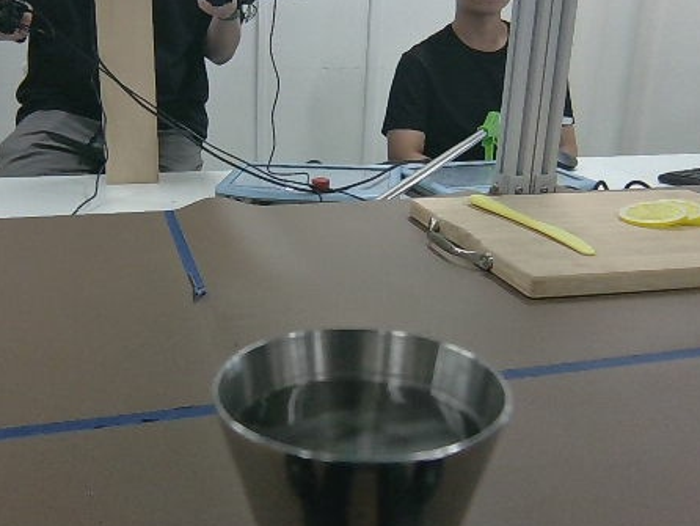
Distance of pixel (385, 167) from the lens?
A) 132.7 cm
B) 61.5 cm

A

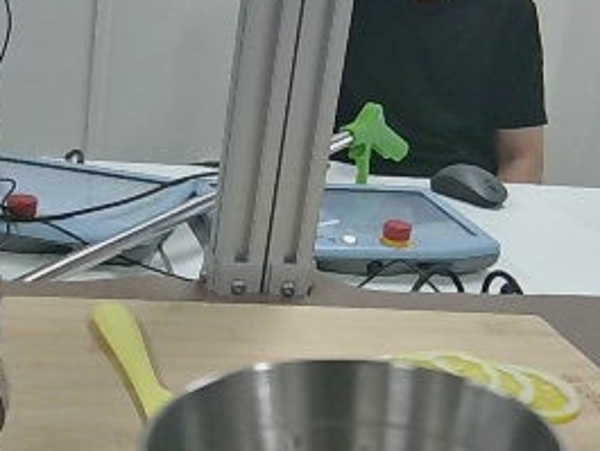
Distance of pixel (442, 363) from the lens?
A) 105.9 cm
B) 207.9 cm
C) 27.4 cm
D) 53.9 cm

D

